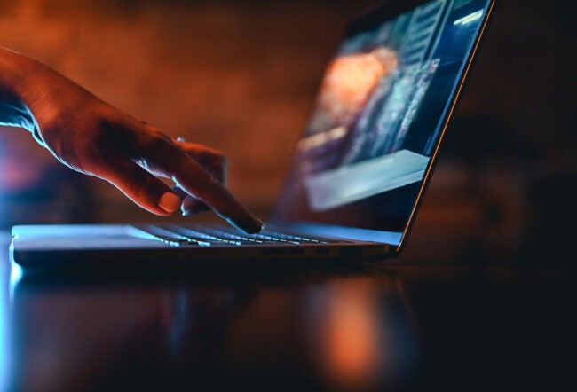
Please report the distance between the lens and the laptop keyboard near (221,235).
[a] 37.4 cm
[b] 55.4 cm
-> b
